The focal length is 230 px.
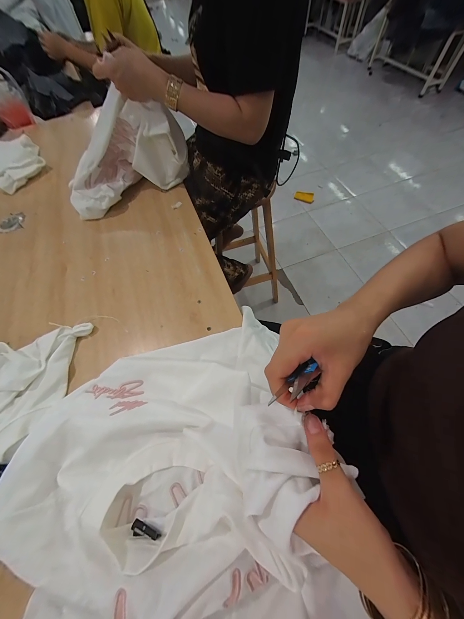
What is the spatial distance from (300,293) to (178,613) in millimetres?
1297

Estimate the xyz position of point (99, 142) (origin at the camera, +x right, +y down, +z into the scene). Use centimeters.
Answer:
(-32.0, -40.3, 54.8)

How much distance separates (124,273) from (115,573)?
484mm

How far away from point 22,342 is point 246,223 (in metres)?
1.314

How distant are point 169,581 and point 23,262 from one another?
680mm

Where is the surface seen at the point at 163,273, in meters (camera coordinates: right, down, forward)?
(-0.158, -0.083, 0.524)

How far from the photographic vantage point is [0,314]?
0.490m

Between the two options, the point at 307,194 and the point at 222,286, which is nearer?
the point at 222,286

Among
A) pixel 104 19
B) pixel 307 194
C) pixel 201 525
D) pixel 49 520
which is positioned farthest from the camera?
pixel 307 194

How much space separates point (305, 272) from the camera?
4.720 ft

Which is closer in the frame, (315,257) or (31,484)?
(31,484)

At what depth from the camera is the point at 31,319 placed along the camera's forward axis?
0.488m

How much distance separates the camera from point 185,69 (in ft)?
1.984

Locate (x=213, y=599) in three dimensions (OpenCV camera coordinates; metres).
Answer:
(-0.020, 0.312, 0.244)

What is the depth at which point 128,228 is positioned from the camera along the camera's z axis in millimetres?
595

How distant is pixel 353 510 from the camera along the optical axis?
0.539 feet

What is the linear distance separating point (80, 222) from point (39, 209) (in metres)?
0.134

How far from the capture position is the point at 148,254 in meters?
0.555

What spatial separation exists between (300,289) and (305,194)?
0.860 meters

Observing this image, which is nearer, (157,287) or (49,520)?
(49,520)

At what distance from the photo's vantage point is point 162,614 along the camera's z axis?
0.234 meters

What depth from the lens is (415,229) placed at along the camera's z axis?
150.9 cm

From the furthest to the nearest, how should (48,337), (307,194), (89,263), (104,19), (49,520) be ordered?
(307,194) → (104,19) → (89,263) → (48,337) → (49,520)
